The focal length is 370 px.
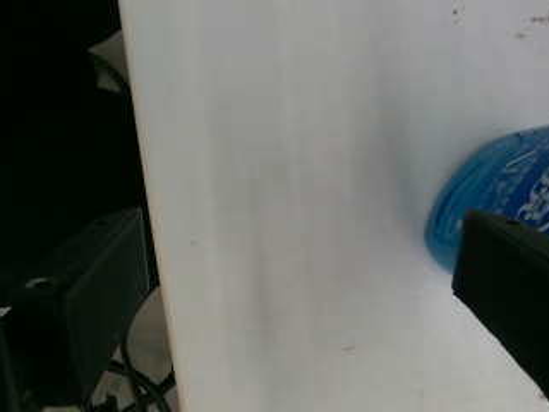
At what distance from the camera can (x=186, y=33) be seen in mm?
205

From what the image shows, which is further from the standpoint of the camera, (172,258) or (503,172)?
(172,258)

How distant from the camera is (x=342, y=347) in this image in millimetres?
219

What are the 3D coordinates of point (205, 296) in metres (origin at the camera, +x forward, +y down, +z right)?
(0.212, 0.051, -0.040)

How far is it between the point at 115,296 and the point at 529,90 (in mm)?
248

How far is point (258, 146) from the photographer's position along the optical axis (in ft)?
0.693

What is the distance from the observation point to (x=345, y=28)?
0.211 metres

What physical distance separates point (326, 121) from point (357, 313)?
113mm

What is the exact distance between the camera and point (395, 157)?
0.217m

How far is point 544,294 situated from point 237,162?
16.2 cm

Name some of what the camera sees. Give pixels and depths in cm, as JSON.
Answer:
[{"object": "bottle", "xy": [542, 182], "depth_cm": 15.1}]

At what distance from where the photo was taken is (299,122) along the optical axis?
212mm

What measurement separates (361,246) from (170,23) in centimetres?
16.5

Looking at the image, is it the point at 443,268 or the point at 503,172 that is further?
the point at 443,268

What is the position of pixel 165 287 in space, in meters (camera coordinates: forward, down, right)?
(0.211, 0.046, -0.062)

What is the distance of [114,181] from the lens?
331 millimetres

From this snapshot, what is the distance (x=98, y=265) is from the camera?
0.072m
